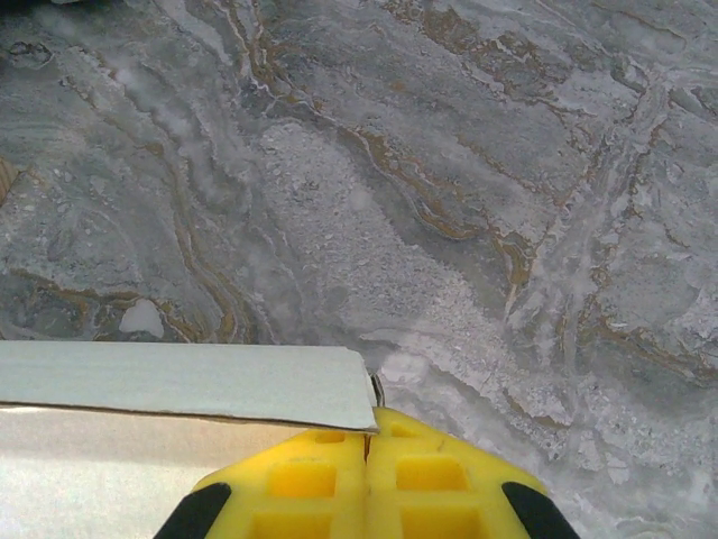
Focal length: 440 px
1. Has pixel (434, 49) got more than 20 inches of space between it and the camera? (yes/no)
No
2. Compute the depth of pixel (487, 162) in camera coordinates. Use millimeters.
~254 millimeters
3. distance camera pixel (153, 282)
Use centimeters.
~22.1 centimeters
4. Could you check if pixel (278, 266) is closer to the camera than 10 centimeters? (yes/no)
No
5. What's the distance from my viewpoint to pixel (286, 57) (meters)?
~0.253 meters
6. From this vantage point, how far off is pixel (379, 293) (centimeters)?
~23.3 centimeters
